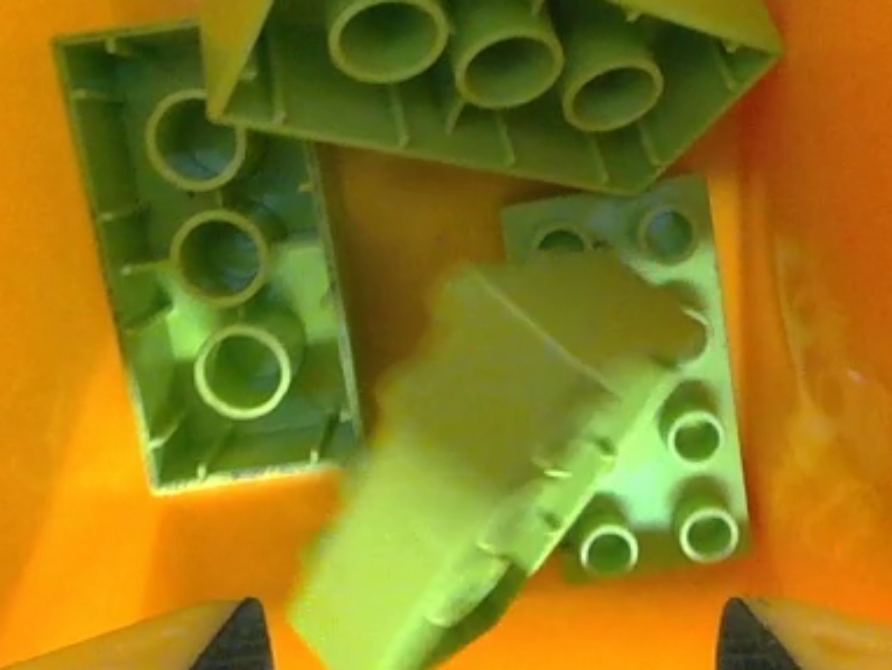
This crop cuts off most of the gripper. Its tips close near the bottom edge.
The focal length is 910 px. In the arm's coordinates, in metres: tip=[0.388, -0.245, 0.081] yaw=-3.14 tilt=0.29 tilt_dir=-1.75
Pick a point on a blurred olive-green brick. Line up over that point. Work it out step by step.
Blurred olive-green brick: at (465, 503)
Going straight down, the gripper lands at: (486, 574)
Gap right in the picture ≈ -0.002 m
Gap up in the picture ≈ 0.010 m
Picture right, in the arm's axes = (cos(yaw), sin(yaw)) = (cos(-3.14), sin(-3.14)) = (-1.000, -0.002)
Picture up, in the arm's axes = (-sin(yaw), cos(yaw)) = (0.002, -1.000)
Move = gap right * picture right + gap up * picture up = -0.002 * (-1.000, -0.002) + 0.010 * (0.002, -1.000) = (0.002, -0.010) m
Goal = tip + move = (0.388, -0.245) + (0.002, -0.010) = (0.390, -0.255) m
Distance to move = sqrt(0.002^2 + (-0.010)^2) = 0.010 m
Lined up before moving (within 0.02 m)? 0.010 < 0.02, so yes
